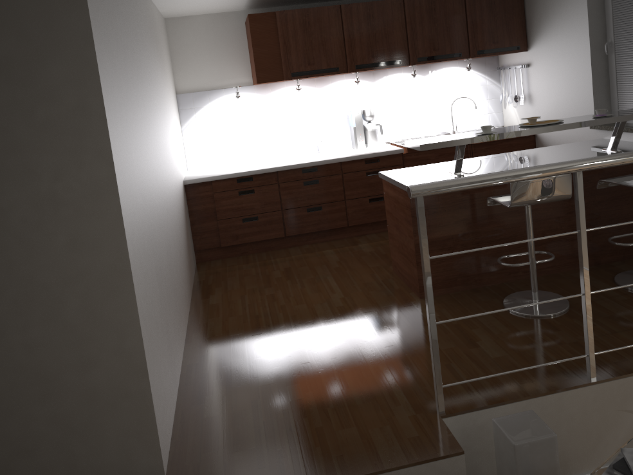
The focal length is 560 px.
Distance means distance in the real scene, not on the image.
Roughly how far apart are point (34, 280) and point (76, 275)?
153 millimetres

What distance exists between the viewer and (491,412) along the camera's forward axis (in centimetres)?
272

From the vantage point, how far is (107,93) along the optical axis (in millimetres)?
2186

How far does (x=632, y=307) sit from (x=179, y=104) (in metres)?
4.25

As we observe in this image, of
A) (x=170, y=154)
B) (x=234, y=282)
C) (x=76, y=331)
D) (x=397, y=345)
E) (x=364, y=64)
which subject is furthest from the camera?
(x=364, y=64)

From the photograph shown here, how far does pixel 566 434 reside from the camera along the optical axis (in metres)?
2.81

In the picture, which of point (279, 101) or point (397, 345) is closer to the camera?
point (397, 345)

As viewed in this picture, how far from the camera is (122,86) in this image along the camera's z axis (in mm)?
2536

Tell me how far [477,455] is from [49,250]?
207 cm

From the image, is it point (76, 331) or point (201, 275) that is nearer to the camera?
point (76, 331)

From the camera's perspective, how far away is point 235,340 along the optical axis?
12.1ft

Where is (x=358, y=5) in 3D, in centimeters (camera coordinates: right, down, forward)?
(39, -215, 500)

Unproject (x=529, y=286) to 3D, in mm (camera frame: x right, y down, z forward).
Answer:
(1442, 324, 3910)

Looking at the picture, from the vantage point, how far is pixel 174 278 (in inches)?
143

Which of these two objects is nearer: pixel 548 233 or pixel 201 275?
pixel 548 233

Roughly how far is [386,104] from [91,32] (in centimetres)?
425

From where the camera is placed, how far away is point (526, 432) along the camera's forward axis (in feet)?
8.05

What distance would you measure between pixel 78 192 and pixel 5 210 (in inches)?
10.7

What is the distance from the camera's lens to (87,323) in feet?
7.55

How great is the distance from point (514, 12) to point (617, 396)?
12.6 feet

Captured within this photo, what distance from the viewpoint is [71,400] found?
237cm

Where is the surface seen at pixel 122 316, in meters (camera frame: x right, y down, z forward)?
(-0.77, 0.31, 2.32)

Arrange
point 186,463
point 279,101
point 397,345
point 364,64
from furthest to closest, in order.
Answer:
point 279,101 > point 364,64 > point 397,345 > point 186,463
